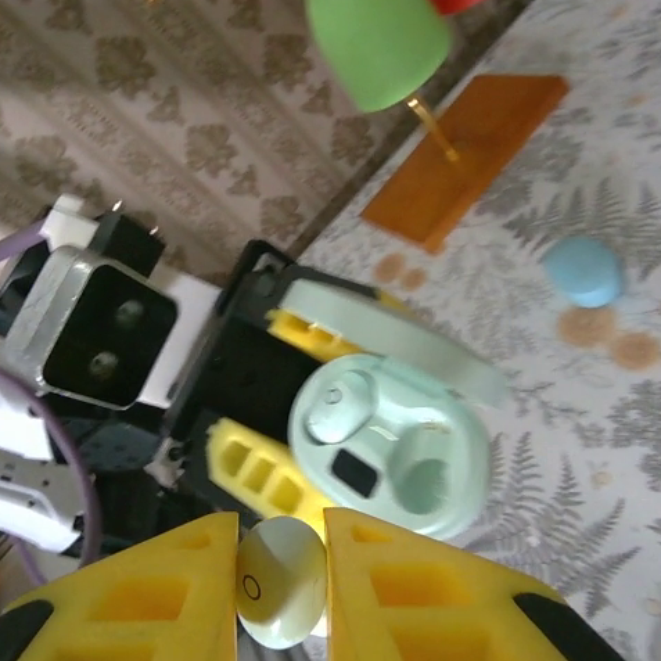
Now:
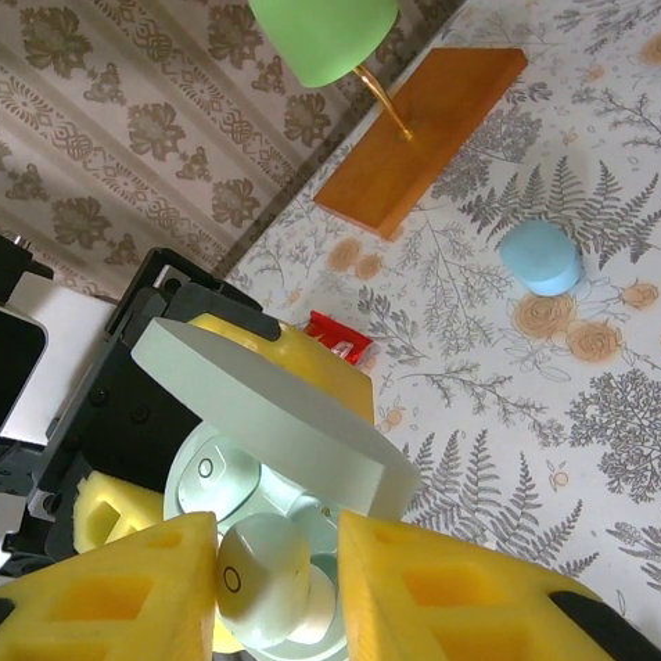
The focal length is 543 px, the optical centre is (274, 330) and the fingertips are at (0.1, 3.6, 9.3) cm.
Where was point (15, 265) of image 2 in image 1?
[153, 253]
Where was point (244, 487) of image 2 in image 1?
[360, 416]
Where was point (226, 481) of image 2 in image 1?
[347, 409]
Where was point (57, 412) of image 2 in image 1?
[176, 379]
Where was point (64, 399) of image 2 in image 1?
[181, 369]
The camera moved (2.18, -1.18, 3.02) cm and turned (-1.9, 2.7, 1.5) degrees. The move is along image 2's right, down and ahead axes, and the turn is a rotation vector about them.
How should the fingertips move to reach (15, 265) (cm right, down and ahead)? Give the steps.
Same point in image 1: (153, 253)
Lens distortion: small
Without the rotation = (153, 253) rotated by (1.9, -2.7, -1.5) degrees = (123, 237)
Shift in x = 123 − 15 = 108 px
Pixels from centre = 123 − 274 = -151 px
Depth = (focal length × move right − pixels from centre × move ahead) ÷ shift = (543 × 2.18 − (-151) × 3.02) ÷ 108 = (1183.74 − (-456.02)) ÷ 108 = 1639.76 ÷ 108 = 15.2 cm
Right of the camera = (x − centre x) × depth ÷ focal length = (15 − 274) × 15.2 ÷ 543 = -7.3 cm
Down from the camera = (y − centre y) × depth ÷ focal length = (265 − 330) × 15.2 ÷ 543 = -1.8 cm
Offset = (right, down, depth) − fingertips = (-7.3, -1.8, 15.2) − (0.1, 3.6, 9.3) = (-7.4, -5.4, 5.9) cm
Is that point where the fingertips would close? no
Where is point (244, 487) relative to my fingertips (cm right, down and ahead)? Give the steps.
Same point in image 1: (360, 416)
Lens distortion: small
Without the rotation = (360, 416) rotated by (1.9, -2.7, -1.5) degrees = (336, 395)
Shift in x = 336 − 244 = 92 px
Pixels from centre = 336 − 274 = 62 px
Depth = (focal length × move right − pixels from centre × move ahead) ÷ shift = (543 × 2.18 − 62 × 3.02) ÷ 92 = (1183.74 − 187.24) ÷ 92 = 996.5 ÷ 92 = 10.8 cm
Right of the camera = (x − centre x) × depth ÷ focal length = (244 − 274) × 10.8 ÷ 543 = -0.6 cm
Down from the camera = (y − centre y) × depth ÷ focal length = (487 − 330) × 10.8 ÷ 543 = 3.1 cm
Offset = (right, down, depth) − fingertips = (-0.6, 3.1, 10.8) − (0.1, 3.6, 9.3) = (-0.7, -0.5, 1.5) cm
Is that point where the fingertips would close? no
